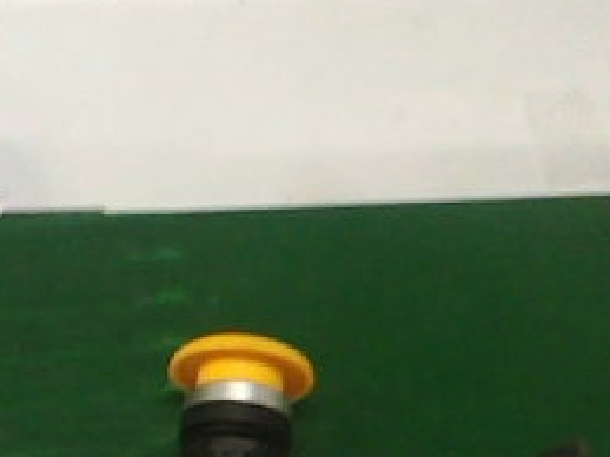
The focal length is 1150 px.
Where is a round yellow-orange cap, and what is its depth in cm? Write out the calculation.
Position in the image: (210, 359)
Endpoints: (171, 357), (312, 370)
Size in the image = sqrt((312 - 171)^2 + (370 - 357)^2) = 142 px
Real size ≈ 3.7 cm
Depth = focal length * real size / size in the image = 1150 * 3.7 / 142 = 30.0 cm
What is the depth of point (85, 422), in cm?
31.6
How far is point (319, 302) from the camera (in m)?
0.338
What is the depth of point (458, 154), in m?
0.449
